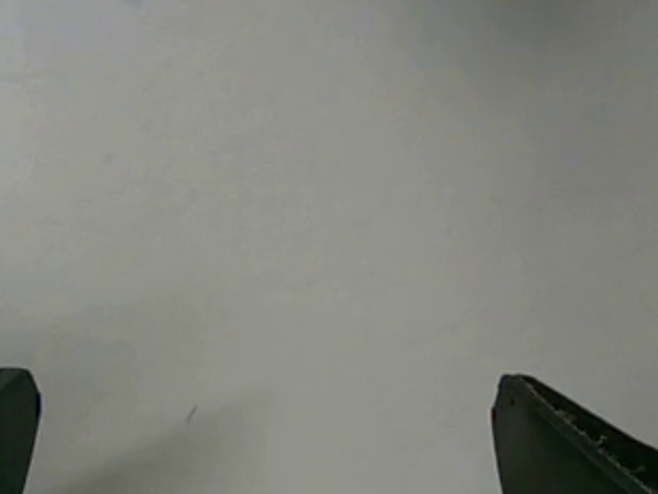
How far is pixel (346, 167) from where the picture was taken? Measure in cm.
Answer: 27.4
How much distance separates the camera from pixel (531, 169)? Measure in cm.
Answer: 33.7
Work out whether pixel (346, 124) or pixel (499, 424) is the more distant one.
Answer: pixel (346, 124)
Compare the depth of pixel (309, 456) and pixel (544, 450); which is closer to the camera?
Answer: pixel (544, 450)
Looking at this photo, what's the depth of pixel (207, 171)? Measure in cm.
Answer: 23.9
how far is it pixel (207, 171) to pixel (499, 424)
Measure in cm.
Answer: 12.5
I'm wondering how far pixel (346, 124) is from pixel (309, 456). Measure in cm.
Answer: 10.9
